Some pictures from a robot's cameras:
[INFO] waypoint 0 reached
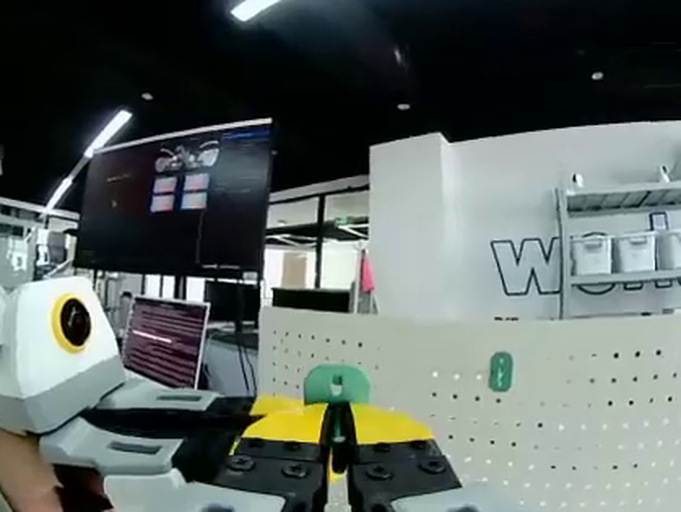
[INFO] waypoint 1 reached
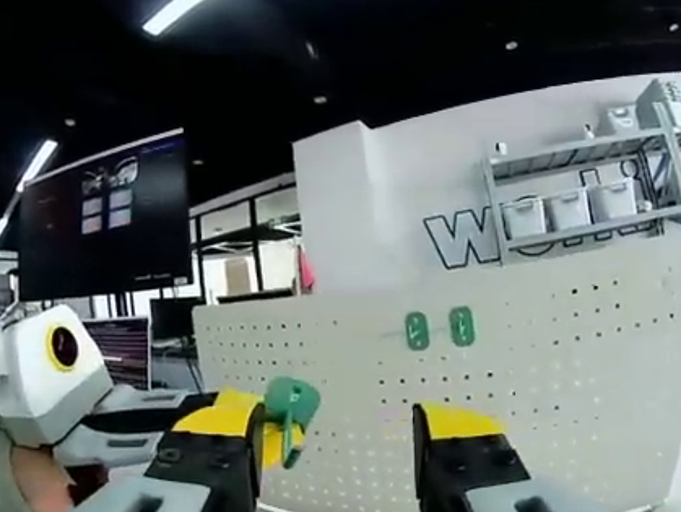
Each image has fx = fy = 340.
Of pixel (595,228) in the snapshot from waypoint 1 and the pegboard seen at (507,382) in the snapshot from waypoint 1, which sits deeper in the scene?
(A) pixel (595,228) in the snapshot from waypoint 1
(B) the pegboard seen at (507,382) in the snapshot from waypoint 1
(A)
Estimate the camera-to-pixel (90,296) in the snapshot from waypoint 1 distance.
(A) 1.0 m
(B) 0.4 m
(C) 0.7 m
(C)
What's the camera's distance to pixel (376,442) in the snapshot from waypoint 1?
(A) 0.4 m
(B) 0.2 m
(A)
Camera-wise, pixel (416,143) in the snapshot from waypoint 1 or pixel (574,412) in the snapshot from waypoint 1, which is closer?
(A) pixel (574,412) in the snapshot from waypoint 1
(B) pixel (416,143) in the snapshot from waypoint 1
(A)
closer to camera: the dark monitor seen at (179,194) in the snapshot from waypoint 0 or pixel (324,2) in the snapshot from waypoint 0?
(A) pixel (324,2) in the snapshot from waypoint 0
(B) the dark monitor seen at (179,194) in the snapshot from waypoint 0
(B)
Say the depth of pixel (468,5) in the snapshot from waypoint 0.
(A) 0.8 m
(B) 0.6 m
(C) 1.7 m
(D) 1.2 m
(C)
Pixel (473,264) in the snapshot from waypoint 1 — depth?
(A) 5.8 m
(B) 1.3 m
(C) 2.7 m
(C)
